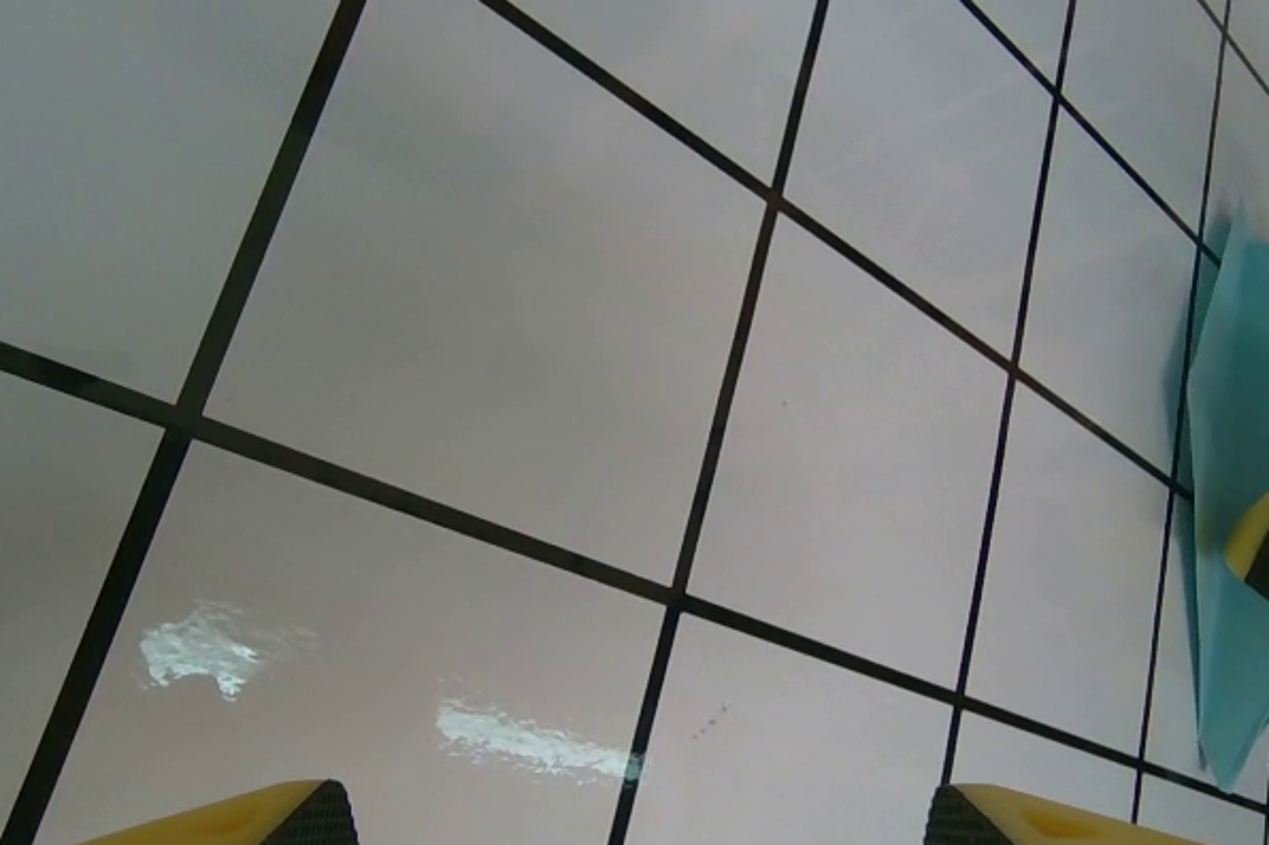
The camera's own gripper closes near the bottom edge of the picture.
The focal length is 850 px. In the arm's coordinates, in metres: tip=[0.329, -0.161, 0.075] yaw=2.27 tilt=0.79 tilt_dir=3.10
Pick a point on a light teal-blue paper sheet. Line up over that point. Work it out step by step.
Light teal-blue paper sheet: pixel (1250, 394)
Spot straight below the gripper: (424, 735)
Gap right in the image ~ 0.314 m
Gap up in the image ~ 0.099 m
Image right, in the arm's axes = (cos(yaw), sin(yaw)) = (cos(2.27), sin(2.27)) = (-0.644, 0.765)
Image up, in the arm's axes = (-sin(yaw), cos(yaw)) = (-0.765, -0.644)
Move = gap right * image right + gap up * image up = 0.314 * (-0.644, 0.765) + 0.099 * (-0.765, -0.644) = (-0.278, 0.176) m
New position = tip + move = (0.329, -0.161) + (-0.278, 0.176) = (0.051, 0.015) m
Length of the move = sqrt((-0.278)**2 + 0.176**2) = 0.329 m
Lined up to begin with (within 0.02 m)? 0.329 >= 0.02, so no
